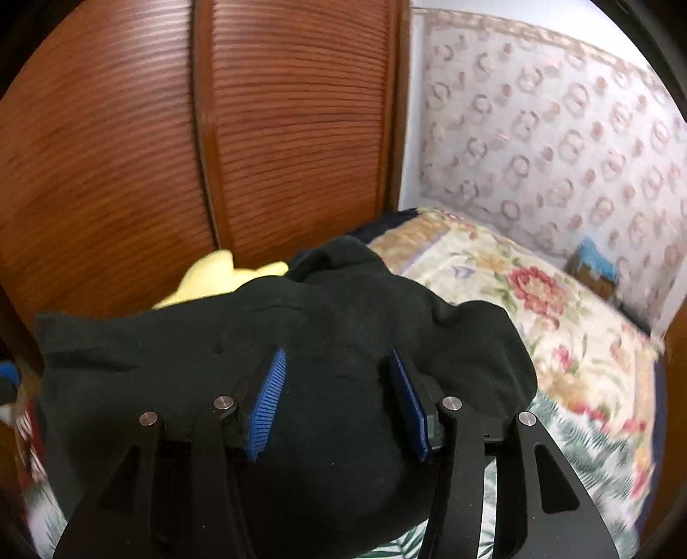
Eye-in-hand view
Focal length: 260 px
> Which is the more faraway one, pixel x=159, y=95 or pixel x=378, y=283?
pixel x=159, y=95
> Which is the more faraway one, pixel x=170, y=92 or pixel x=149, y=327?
pixel x=170, y=92
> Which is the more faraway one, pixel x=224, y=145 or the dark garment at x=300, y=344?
pixel x=224, y=145
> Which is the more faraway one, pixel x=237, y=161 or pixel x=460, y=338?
pixel x=237, y=161
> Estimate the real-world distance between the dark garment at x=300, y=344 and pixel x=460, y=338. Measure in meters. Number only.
0.082
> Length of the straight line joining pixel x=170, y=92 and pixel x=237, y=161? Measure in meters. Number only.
0.252
